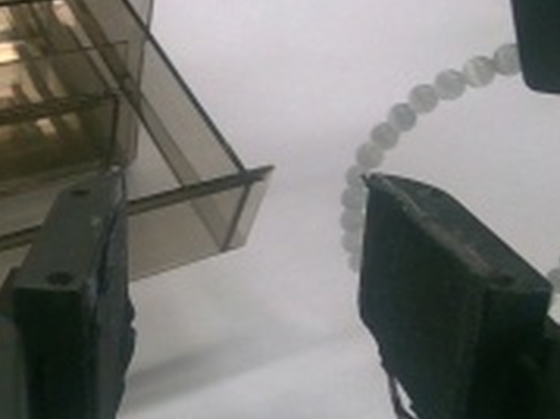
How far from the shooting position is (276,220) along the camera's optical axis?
23.6 centimetres

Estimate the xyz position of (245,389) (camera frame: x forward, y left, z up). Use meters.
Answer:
(0.187, 0.010, -0.050)

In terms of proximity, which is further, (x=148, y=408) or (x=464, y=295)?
(x=148, y=408)

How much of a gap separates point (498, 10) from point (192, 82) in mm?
192

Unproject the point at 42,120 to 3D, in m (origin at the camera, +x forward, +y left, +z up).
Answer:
(0.196, 0.071, 0.027)

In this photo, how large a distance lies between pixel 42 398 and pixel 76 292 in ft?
0.046

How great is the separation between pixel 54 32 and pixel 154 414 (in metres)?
0.106

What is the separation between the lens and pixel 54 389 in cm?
7.6

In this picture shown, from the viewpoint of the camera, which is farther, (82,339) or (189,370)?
(189,370)

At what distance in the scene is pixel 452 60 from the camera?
336mm

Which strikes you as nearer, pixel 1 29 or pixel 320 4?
pixel 1 29

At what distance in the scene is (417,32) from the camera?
13.73 inches

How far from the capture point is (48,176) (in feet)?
0.695

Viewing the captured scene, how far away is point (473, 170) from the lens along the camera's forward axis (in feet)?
0.924

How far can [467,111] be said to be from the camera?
1.018 ft

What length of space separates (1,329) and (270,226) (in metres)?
0.164

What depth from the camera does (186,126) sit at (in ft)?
0.574

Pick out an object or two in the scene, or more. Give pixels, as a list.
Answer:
- bracelet (392,126)
